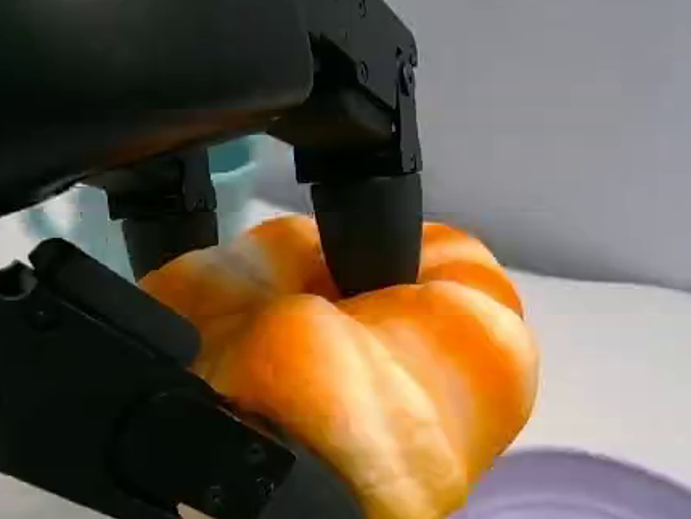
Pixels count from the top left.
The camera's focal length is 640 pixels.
I'm trying to figure out if pixel 677,428 or pixel 524,127 is closer to the camera. Which?

Pixel 677,428

I'm trying to figure out if pixel 437,187 or pixel 658,465 is closer to the camera. Which?

Pixel 658,465

Please tell me the depth of pixel 452,57 as seen from the camera. Round it.

41cm

